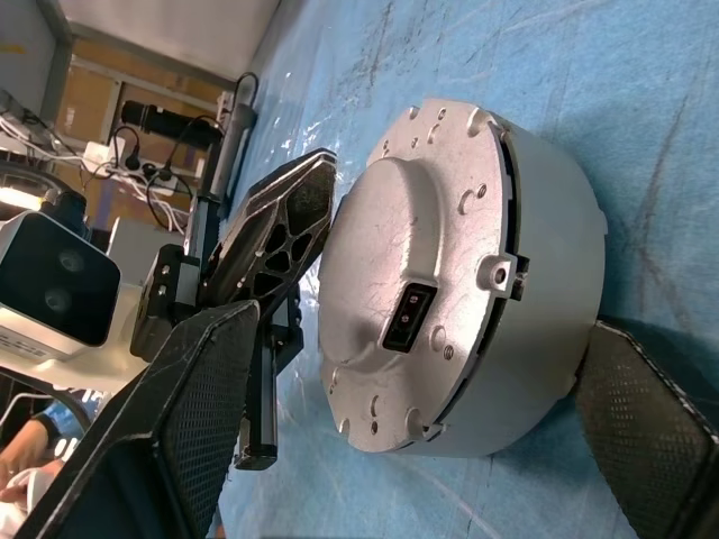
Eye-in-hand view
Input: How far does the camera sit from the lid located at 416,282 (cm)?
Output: 8.9 centimeters or so.
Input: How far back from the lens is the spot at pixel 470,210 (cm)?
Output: I'd estimate 8.6 centimeters.
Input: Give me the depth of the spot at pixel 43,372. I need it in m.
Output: 0.156 meters or so.
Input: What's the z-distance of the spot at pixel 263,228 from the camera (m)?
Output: Close to 0.132 meters.
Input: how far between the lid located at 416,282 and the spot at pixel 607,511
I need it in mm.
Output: Roughly 59 millimeters.
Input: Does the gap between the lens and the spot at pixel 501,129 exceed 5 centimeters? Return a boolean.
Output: True
